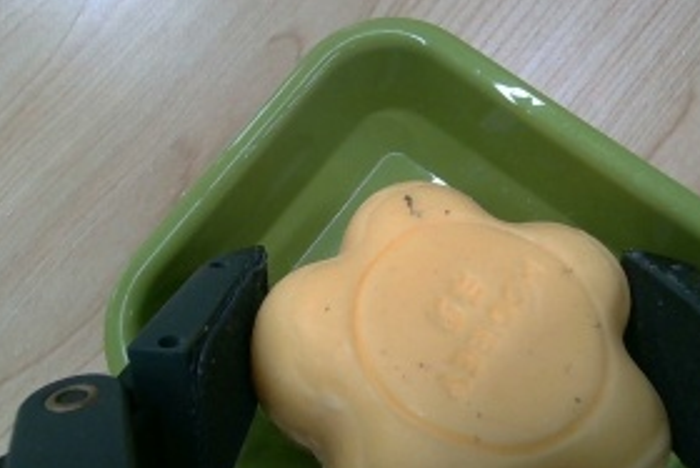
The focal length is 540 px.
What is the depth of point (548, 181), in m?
0.107
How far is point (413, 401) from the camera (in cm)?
6.7
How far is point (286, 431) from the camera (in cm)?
7.5
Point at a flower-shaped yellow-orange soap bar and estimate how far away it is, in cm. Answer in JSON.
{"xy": [448, 374], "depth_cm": 6.8}
